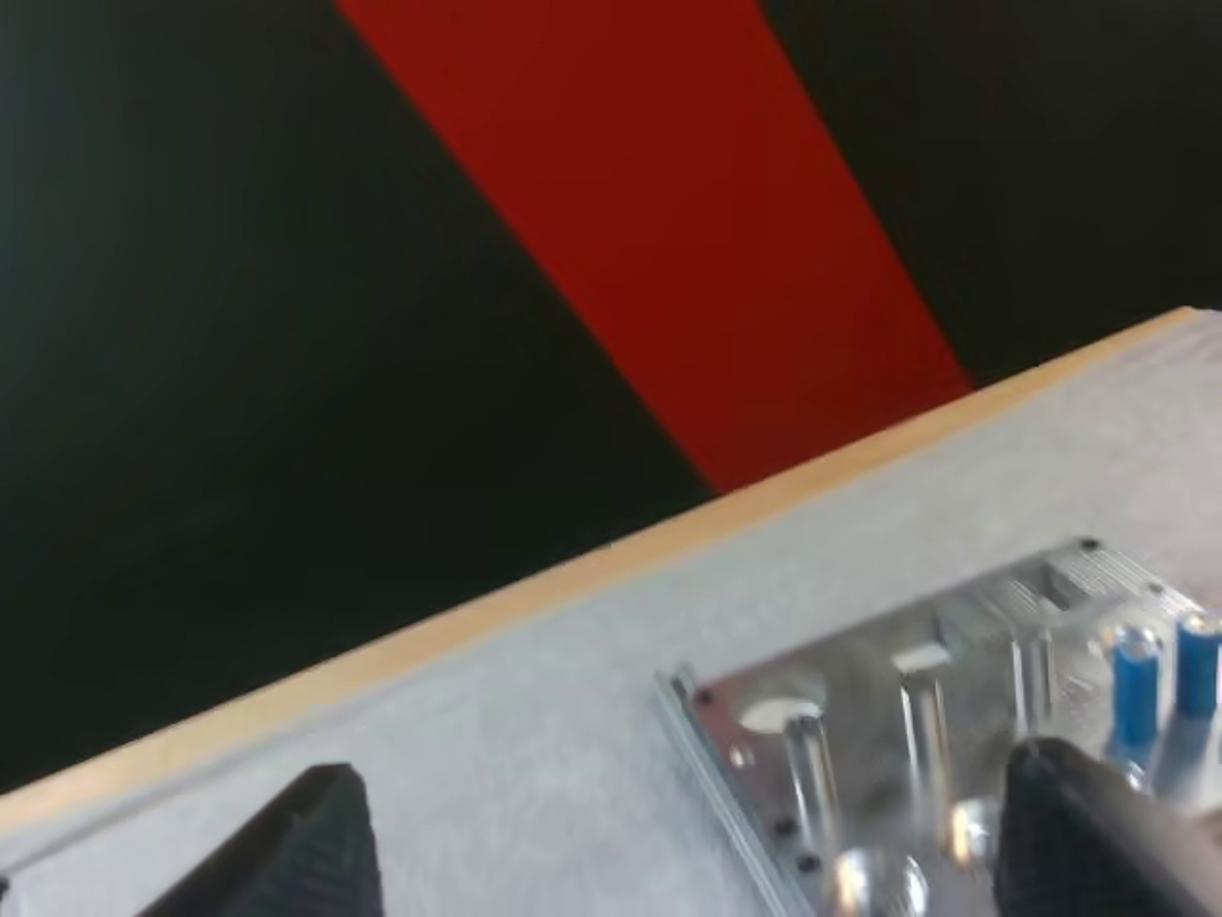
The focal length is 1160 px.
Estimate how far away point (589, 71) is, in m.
0.975
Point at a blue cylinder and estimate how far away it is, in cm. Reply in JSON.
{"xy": [1135, 658], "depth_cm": 47.8}
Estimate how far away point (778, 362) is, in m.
1.172
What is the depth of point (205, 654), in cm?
106.9
